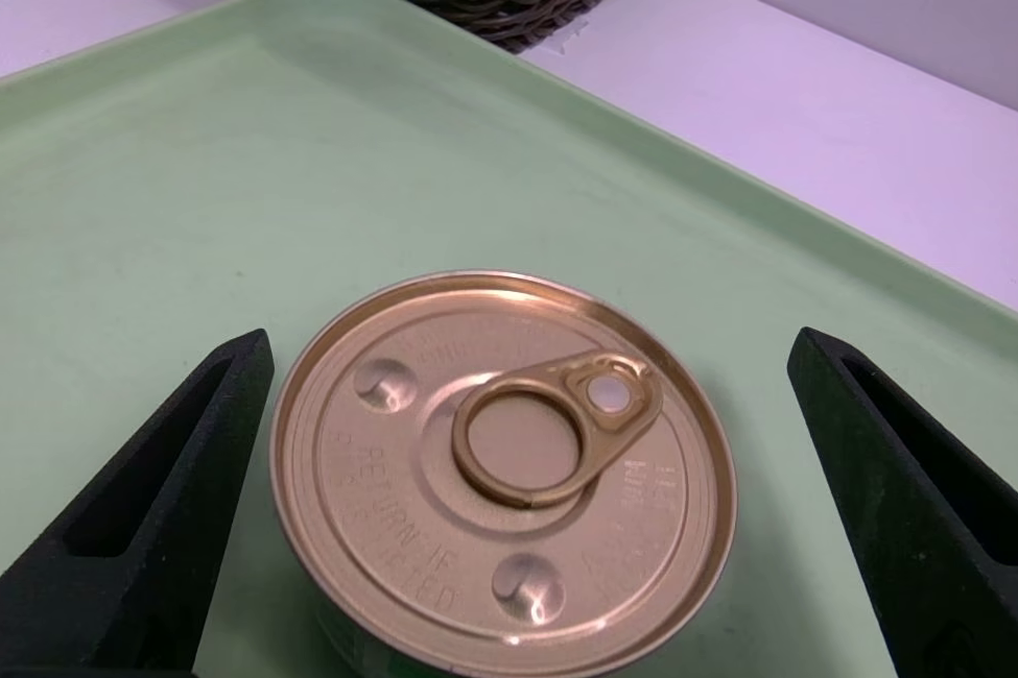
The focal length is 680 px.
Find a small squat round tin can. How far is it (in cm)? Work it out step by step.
Pixel: (503, 465)
Edge pixels: (401, 283), (597, 675)
Size in the image = √((597 - 401)² + (675 - 283)²) = 438 px
Actual size ≈ 6.3 cm
Depth = focal length × actual size / size in the image = 680 × 6.3 / 438 = 9.8 cm
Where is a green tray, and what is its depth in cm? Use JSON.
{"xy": [290, 152], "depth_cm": 18.8}
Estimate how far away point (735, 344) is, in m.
0.165
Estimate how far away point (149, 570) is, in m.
0.072
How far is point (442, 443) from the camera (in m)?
0.096
